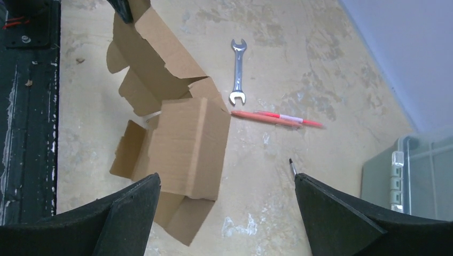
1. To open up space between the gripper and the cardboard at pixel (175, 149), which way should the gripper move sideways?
right
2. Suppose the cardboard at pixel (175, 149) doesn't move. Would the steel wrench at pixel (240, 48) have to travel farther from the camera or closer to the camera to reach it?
closer
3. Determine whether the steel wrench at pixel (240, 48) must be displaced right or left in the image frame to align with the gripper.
left
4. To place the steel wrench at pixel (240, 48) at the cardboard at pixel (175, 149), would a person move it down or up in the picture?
down
